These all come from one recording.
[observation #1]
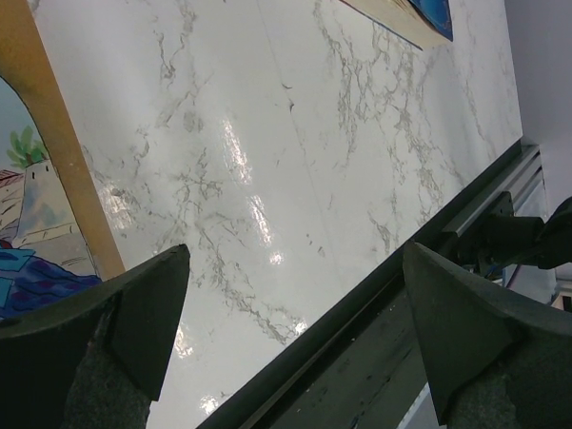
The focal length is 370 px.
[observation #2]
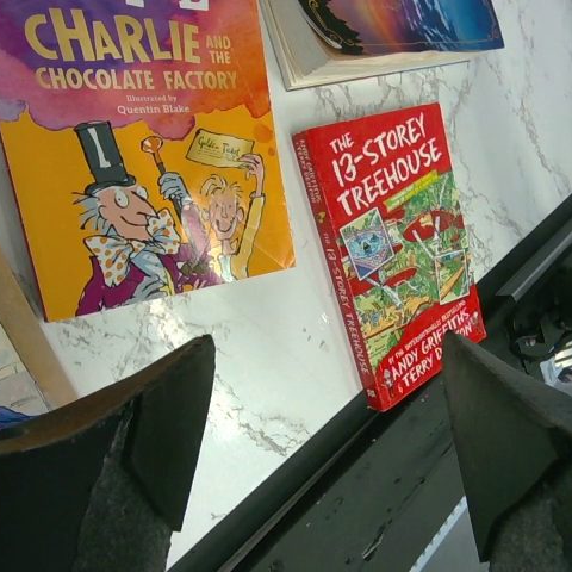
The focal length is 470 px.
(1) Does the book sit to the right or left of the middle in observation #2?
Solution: Right
